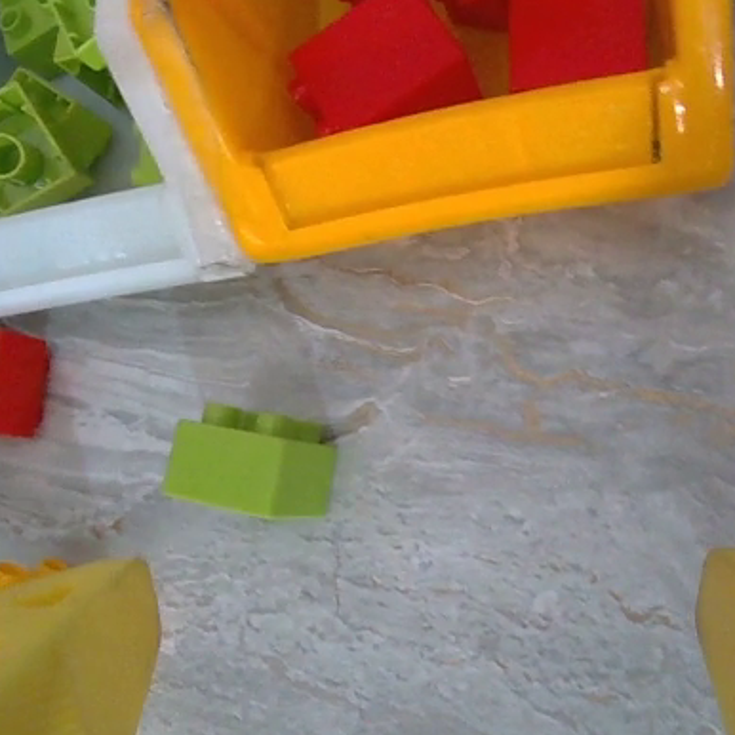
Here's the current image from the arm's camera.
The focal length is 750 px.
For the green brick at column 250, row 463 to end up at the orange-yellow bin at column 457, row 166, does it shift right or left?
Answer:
right
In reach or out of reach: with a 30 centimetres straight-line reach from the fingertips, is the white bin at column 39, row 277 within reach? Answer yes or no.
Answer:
Yes
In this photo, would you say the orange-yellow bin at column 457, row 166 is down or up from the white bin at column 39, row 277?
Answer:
up
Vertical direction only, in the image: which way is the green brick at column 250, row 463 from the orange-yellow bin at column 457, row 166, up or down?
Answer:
down
